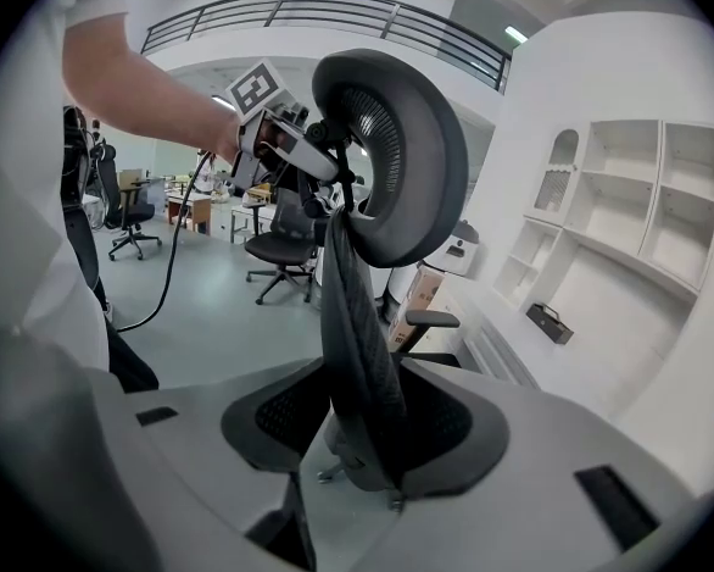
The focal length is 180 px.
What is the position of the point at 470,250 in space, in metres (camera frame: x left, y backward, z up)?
(-0.938, -1.344, 0.284)

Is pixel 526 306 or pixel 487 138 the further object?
pixel 487 138

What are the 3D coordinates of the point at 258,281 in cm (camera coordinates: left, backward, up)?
(97.1, -171.9, 4.0)

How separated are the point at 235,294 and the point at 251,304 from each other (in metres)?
0.202

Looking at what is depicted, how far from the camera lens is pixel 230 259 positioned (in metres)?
1.936

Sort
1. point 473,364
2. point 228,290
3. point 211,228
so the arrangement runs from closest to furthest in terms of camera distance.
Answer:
point 473,364 → point 228,290 → point 211,228

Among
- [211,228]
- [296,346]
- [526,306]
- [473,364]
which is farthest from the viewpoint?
[211,228]

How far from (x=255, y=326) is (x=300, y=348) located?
37.8cm

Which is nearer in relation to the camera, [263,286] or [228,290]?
[228,290]

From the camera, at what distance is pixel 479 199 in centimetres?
161.1

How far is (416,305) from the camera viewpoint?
1.276m

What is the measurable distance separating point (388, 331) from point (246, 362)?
1.121 m

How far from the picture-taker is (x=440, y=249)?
1.327 m

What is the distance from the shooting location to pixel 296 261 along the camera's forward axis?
1328 millimetres

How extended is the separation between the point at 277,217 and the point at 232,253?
958 mm

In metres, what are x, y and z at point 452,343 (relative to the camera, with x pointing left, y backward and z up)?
(-0.462, -0.818, -0.285)

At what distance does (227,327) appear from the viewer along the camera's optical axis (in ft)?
3.811

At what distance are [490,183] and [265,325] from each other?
2.445 m

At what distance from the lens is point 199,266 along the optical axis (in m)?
1.627

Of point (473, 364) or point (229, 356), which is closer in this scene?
point (473, 364)

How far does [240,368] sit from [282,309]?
614 millimetres

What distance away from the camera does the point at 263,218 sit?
2051 mm

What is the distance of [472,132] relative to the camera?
188.4cm
